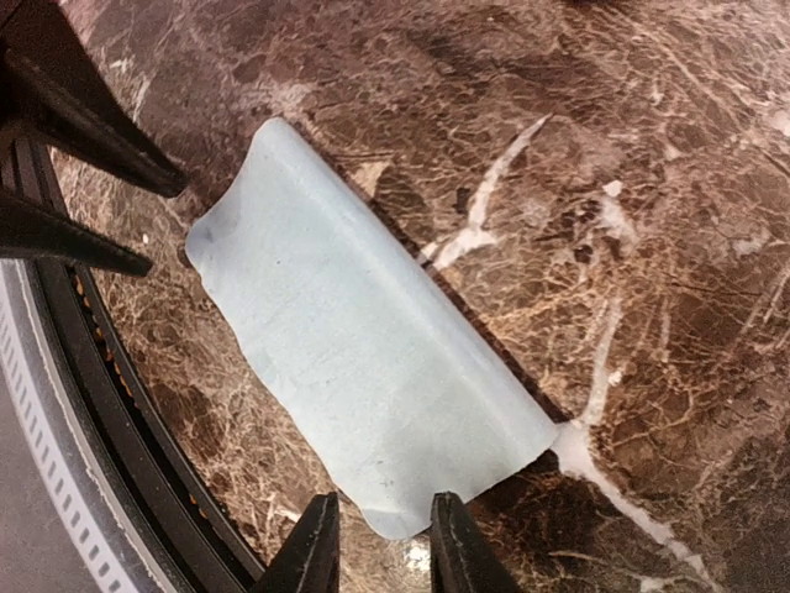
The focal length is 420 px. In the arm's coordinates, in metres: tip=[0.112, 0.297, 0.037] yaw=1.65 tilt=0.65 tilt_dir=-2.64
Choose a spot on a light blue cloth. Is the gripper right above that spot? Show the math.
Light blue cloth: at (404, 402)
Going straight down, the gripper lands at: (412, 481)
Error right in the picture ≈ -0.002 m
Error up in the picture ≈ 0.025 m
Picture right, in the arm's axes = (cos(yaw), sin(yaw)) = (cos(1.65), sin(1.65)) = (-0.079, 0.997)
Picture up, in the arm's axes = (-sin(yaw), cos(yaw)) = (-0.997, -0.079)
Move = error right · picture right + error up · picture up = -0.002 · (-0.079, 0.997) + 0.025 · (-0.997, -0.079) = (-0.025, -0.004) m
Goal = tip + move = (0.112, 0.297) + (-0.025, -0.004) = (0.087, 0.293) m
Length of the move = √((-0.025)² + (-0.004)²) = 0.025 m
Lined up (within 0.02 m)? 0.025 ≥ 0.02, so no
